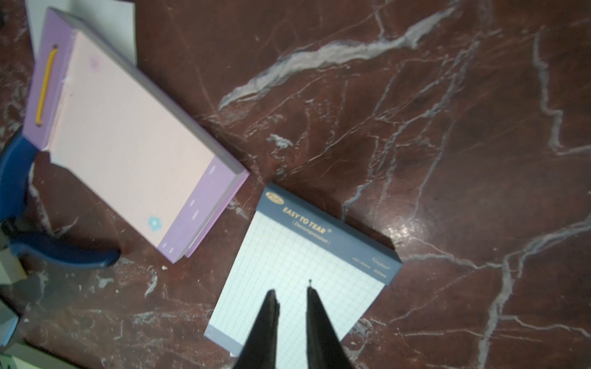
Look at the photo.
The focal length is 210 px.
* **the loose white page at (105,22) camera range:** 14.0 cm.
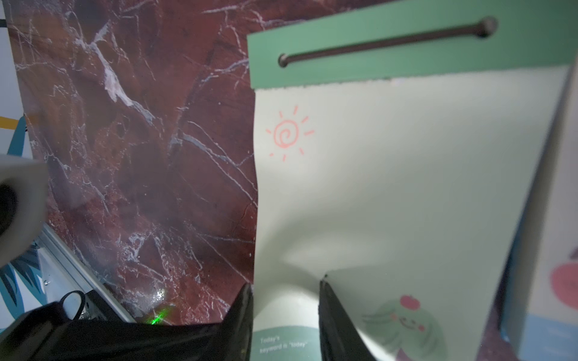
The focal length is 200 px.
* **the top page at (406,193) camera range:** 7.2 cm.
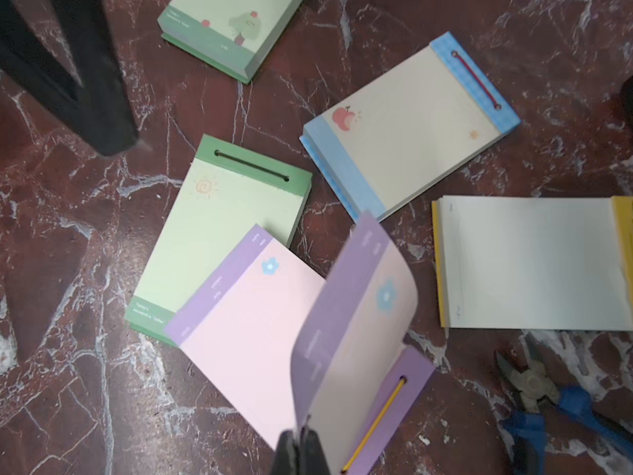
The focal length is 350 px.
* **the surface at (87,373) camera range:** 24.2 cm.
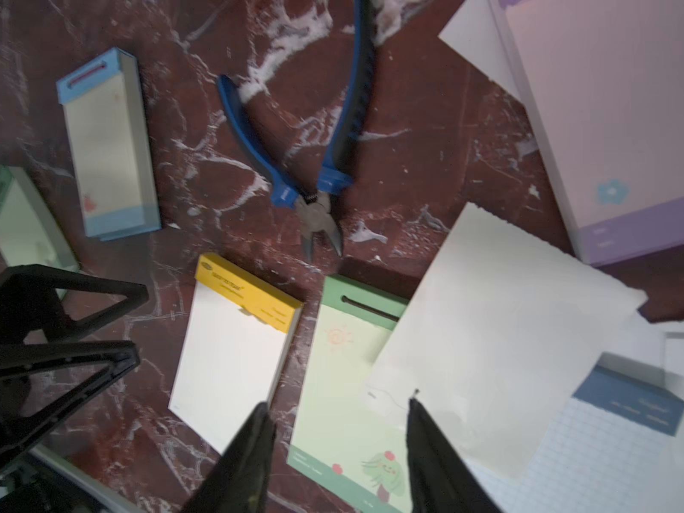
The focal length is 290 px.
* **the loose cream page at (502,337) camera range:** 16.0 cm.
